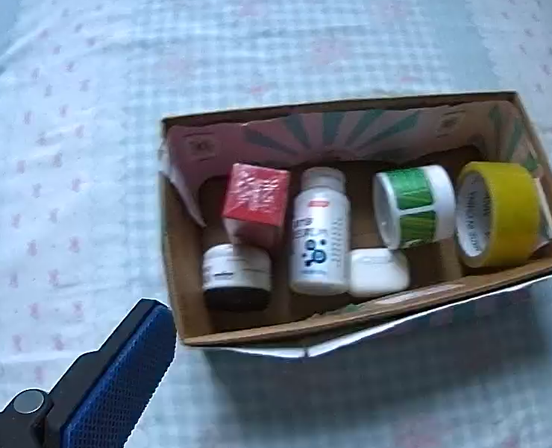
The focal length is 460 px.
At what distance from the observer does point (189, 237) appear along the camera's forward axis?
0.373 m

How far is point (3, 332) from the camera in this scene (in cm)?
38.5

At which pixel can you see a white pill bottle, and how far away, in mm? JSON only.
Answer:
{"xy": [319, 238], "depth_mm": 371}

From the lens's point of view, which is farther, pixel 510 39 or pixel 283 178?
pixel 510 39

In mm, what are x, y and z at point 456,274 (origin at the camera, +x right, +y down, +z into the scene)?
(168, 50, 407)

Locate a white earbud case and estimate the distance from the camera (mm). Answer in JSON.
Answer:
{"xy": [377, 271], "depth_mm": 390}

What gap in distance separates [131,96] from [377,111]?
0.871 ft

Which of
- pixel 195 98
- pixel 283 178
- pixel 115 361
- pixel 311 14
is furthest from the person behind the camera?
pixel 311 14

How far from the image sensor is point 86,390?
85mm

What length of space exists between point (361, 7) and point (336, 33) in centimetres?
5.7

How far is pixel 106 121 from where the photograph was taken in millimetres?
456

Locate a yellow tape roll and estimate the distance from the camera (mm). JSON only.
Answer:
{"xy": [500, 215], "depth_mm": 332}

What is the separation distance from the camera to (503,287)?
1.026 feet

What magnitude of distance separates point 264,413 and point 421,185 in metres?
0.233

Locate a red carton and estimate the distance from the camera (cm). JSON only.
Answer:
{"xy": [256, 194], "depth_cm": 32.0}

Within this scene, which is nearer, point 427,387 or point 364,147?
point 427,387

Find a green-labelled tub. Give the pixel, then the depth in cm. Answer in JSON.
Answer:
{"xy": [415, 208], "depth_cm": 36.1}

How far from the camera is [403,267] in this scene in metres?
0.394

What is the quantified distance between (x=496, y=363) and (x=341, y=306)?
0.156 m

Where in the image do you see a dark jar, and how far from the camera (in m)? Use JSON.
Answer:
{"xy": [235, 275], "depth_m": 0.351}

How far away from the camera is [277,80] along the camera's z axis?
0.473 m

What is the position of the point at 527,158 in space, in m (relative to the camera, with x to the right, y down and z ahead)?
(0.220, -0.056, 0.359)

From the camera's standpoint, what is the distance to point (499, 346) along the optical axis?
0.384 metres
